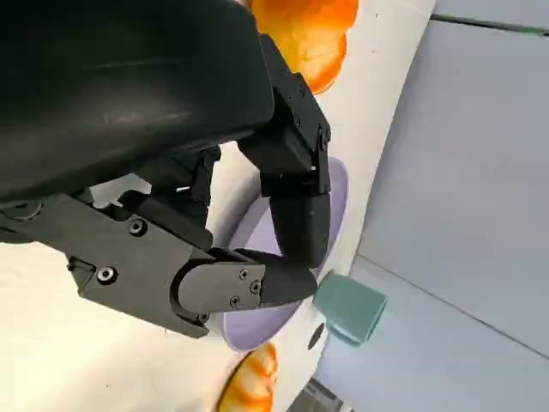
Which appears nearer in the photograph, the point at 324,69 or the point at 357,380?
the point at 324,69

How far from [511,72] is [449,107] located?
7.9 cm

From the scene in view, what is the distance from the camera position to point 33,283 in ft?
0.500

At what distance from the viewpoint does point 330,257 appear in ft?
1.747

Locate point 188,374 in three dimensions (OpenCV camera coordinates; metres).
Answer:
(-0.084, 0.156, 0.312)

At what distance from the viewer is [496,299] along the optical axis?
0.493m

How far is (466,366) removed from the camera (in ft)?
1.823

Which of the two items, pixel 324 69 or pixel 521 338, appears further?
pixel 521 338

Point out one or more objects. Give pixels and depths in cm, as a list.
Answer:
- lavender plate (338,183): 36.3 cm
- teal mug (351,306): 50.4 cm

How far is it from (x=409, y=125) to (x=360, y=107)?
0.158 meters

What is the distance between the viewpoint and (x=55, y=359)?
0.179m

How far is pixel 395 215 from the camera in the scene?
56.3 centimetres

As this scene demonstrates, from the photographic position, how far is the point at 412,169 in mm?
520

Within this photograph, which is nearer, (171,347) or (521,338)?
(171,347)

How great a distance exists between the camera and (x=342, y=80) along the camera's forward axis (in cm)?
32.1

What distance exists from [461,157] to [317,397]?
1.482 metres

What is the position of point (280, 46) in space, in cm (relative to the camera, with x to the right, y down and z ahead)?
(0.1, -9.0, 18.7)

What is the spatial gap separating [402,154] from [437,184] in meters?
0.069
